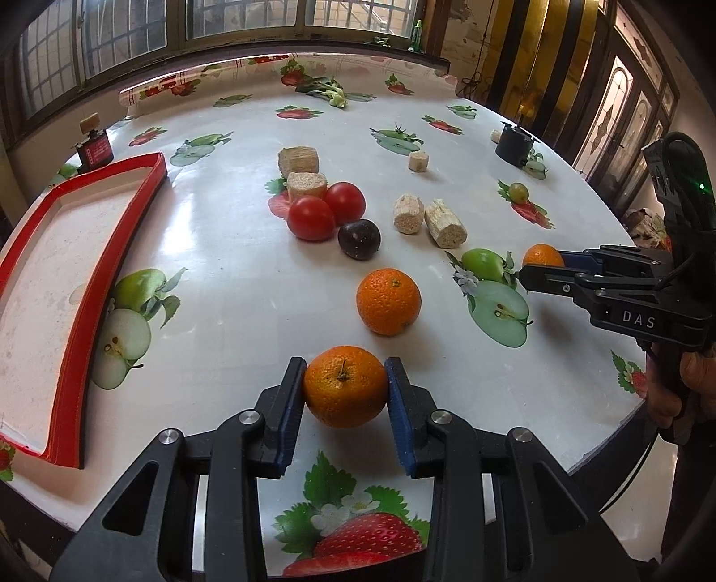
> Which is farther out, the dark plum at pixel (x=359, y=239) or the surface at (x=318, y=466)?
the dark plum at pixel (x=359, y=239)
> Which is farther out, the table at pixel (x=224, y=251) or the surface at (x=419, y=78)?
the surface at (x=419, y=78)
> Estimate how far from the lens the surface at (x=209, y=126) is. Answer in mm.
334 millimeters
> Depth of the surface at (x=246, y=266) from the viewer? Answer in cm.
17.8 centimeters
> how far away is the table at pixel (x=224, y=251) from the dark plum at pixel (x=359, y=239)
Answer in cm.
9.6 centimeters
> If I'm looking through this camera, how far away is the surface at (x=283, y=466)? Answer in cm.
6.8 centimeters
